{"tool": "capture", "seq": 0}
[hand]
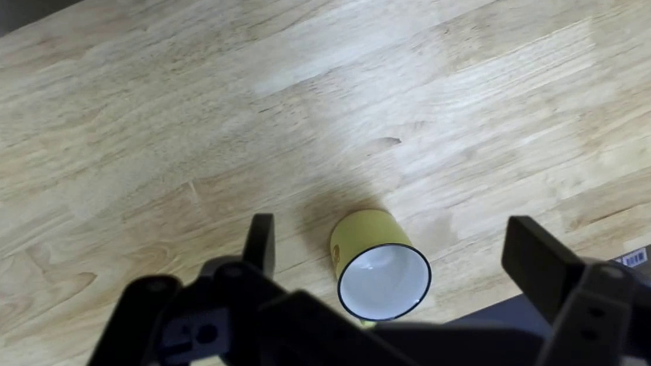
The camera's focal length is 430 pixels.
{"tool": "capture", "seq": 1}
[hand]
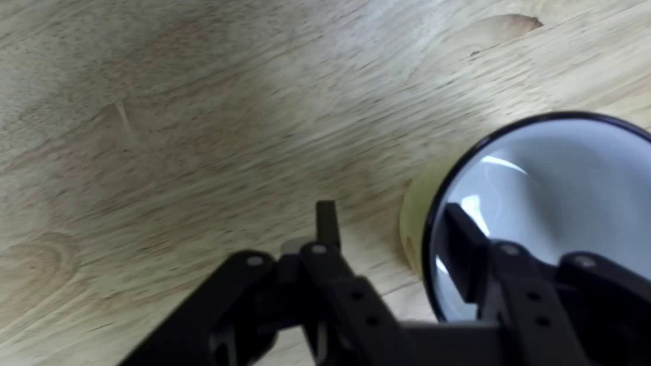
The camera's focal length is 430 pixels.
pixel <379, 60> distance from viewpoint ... 22.9 cm
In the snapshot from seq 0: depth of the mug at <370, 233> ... 43.5 cm
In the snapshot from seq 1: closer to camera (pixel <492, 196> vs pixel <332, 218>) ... Pixel <332, 218>
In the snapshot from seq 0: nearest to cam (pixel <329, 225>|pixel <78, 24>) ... Pixel <78, 24>
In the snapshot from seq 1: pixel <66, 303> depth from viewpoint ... 23.5 cm
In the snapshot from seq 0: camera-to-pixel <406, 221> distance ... 51.0 cm
